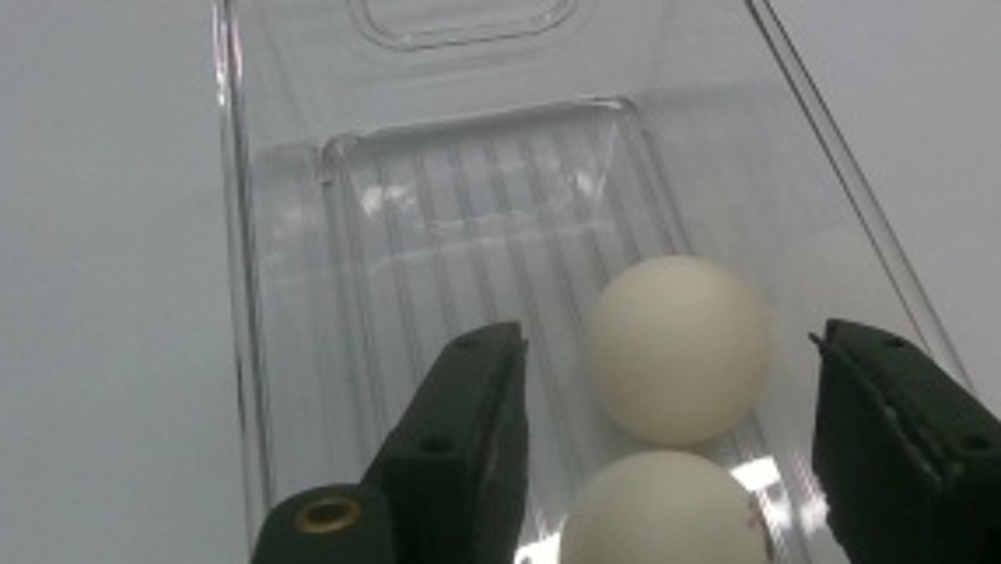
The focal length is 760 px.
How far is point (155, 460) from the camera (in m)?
0.172
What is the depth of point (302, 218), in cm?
20.2
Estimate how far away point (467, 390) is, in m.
0.083
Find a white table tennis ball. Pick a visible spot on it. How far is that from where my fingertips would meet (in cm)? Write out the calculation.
Where the fingertips would meet: at (663, 387), depth ~ 11.4 cm
White table tennis ball: at (677, 324), depth ~ 14.2 cm
Ahead = object depth - fingertip depth = 14.2 - 11.4 = 2.8 cm
Right of the fingertips ~ 0.5 cm
Down from the fingertips ~ -1.0 cm
Distance = sqrt(ahead**2 + right**2 + down**2) = sqrt(2.8**2 + 0.5**2 + (-1.0)**2) = 3.0 cm
